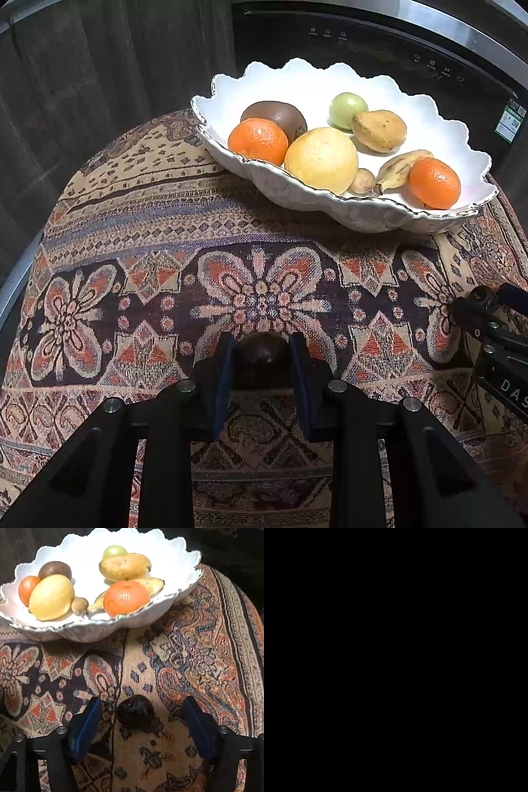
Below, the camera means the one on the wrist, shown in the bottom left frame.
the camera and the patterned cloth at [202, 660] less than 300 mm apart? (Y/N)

Y

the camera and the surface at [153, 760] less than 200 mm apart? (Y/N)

Y

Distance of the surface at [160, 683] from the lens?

142 mm

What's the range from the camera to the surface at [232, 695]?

129 mm

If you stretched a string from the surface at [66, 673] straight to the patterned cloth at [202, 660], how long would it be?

144 mm

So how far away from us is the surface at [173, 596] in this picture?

106 mm

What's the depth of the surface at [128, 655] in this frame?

161 mm

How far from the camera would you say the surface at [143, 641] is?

169 mm

